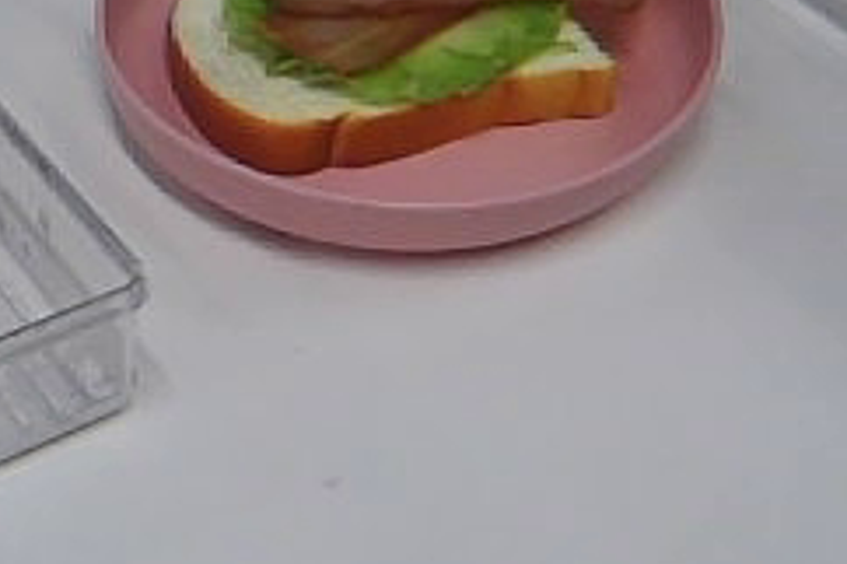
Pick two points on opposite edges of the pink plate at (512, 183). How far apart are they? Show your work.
True size ≈ 20.5 cm
Edge pixels: (103, 49), (719, 49)
Size in the image = 719 - 103 = 616 px
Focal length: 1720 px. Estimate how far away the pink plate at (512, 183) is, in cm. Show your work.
Depth = focal length × true size / size in the image = 1720 × 20.5 / 616 = 57.2 cm
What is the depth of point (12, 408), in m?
0.48
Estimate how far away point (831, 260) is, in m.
0.54
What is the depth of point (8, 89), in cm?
61.2
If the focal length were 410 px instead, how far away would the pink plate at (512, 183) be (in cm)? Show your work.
Depth = focal length × true size / size in the image = 410 × 20.5 / 616 = 13.6 cm
